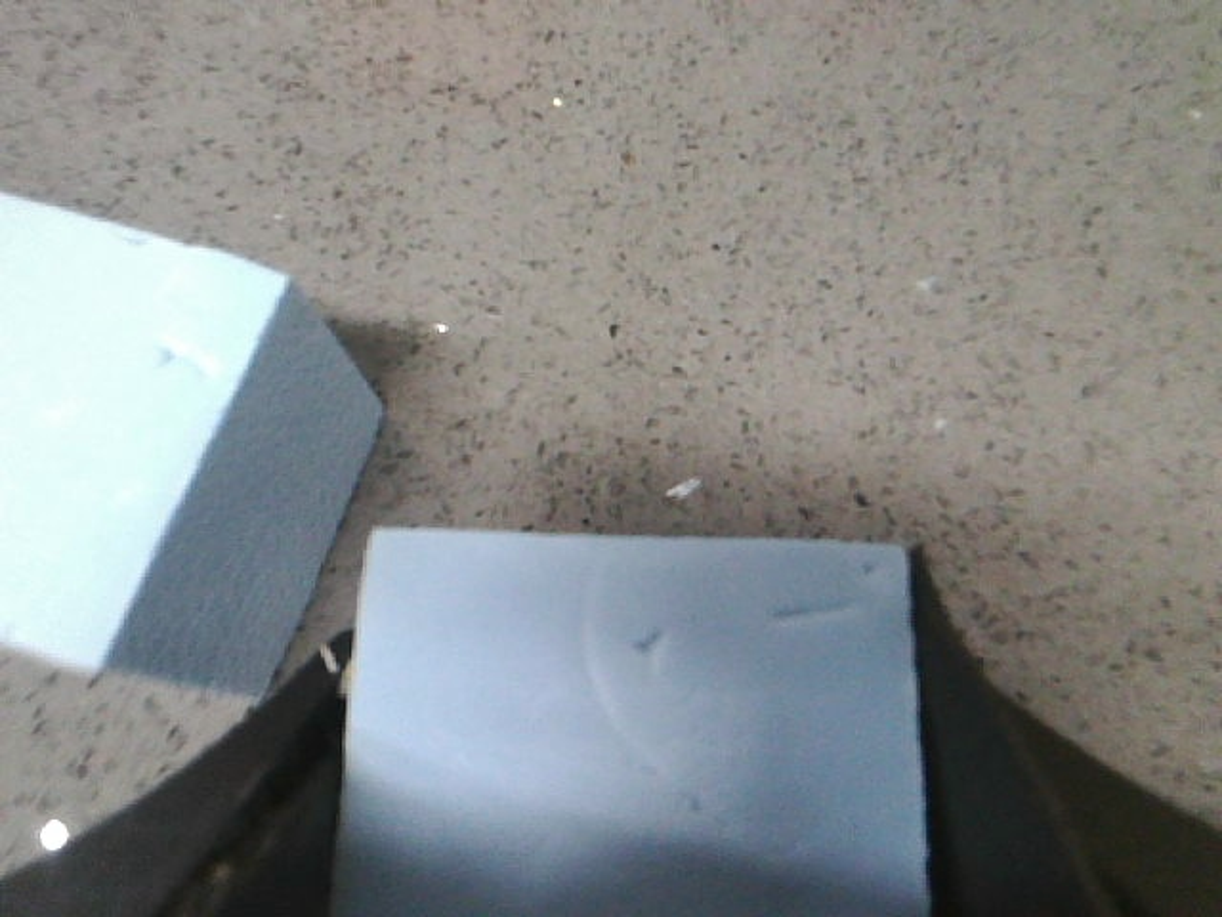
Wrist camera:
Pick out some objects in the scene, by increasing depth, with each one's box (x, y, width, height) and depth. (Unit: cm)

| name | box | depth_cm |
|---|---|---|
| light blue block | [334, 529, 596, 388] | 9.2 |
| light blue block | [0, 195, 380, 498] | 12.3 |

